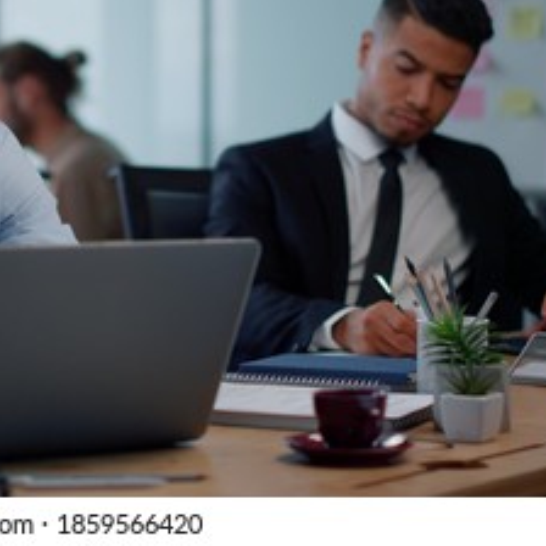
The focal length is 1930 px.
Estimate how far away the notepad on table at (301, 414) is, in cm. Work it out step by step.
Opposite edges: (214, 404), (432, 412)
Physical size across the line of sight: about 25.4 cm
Size in the image = sqrt((432 - 214)^2 + (412 - 404)^2) = 218 px
Distance from the camera = focal length * physical size / size in the image = 1930 * 25.4 / 218 = 224.9 cm
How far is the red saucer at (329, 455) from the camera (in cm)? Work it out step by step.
Opposite edges: (287, 443), (410, 445)
Physical size across the line of sight: about 12.7 cm
Size in the image = sqrt((410 - 287)^2 + (445 - 443)^2) = 123 px
Distance from the camera = focal length * physical size / size in the image = 1930 * 12.7 / 123 = 199.3 cm
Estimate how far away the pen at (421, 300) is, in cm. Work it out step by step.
Opposite edges: (415, 279), (429, 321)
Physical size across the line of sight: about 5.5 cm
Size in the image = sqrt((429 - 415)^2 + (321 - 279)^2) = 44 px
Distance from the camera = focal length * physical size / size in the image = 1930 * 5.5 / 44 = 241.2 cm
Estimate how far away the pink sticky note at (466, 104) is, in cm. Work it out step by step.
Opposite edges: (453, 108), (485, 108)
Physical size across the line of sight: about 9.3 cm
Size in the image = 485 - 453 = 32 px
Distance from the camera = focal length * physical size / size in the image = 1930 * 9.3 / 32 = 560.9 cm
